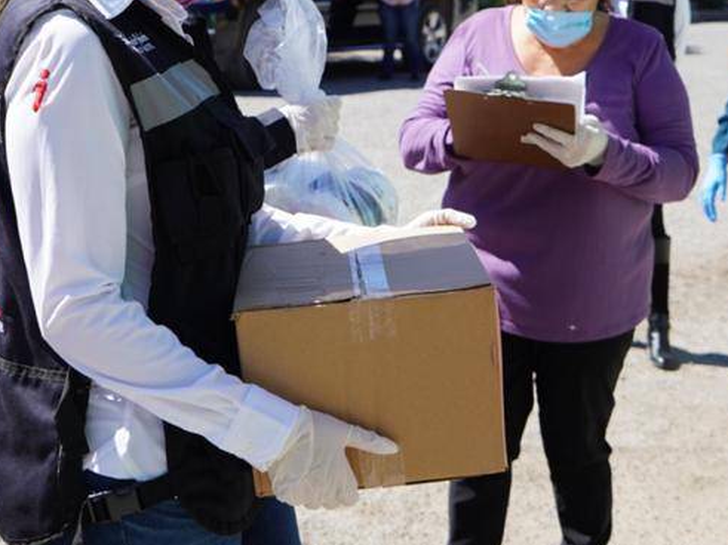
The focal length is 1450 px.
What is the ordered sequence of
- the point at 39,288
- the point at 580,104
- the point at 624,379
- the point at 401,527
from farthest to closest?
the point at 624,379 → the point at 401,527 → the point at 580,104 → the point at 39,288

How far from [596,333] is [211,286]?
174 cm

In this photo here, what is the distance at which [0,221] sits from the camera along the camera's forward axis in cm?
213

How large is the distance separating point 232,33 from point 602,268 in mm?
10927

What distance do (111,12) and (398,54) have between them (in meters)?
16.1

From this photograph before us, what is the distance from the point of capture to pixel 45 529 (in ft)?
6.93

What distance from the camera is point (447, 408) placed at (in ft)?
7.33

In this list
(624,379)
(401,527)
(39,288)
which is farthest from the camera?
(624,379)

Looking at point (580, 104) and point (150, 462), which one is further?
point (580, 104)

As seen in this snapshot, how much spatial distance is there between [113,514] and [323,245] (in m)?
0.54

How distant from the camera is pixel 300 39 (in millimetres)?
2928

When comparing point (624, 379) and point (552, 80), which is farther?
point (624, 379)

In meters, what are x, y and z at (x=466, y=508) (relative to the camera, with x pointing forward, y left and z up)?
(3.82, -0.27, -0.61)

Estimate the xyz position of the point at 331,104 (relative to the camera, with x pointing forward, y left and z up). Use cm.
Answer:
(291, 7, 34)

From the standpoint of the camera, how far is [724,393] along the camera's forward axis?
6.19 meters

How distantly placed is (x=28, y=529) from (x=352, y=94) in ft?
43.4

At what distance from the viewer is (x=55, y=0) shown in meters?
2.03

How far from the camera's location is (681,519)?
193 inches

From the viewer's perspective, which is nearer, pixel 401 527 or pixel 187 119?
pixel 187 119

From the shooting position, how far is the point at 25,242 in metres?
2.01

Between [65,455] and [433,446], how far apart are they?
542 millimetres

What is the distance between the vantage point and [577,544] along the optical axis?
12.6 ft

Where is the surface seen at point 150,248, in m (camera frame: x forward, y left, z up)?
(2.10, 0.30, 0.04)
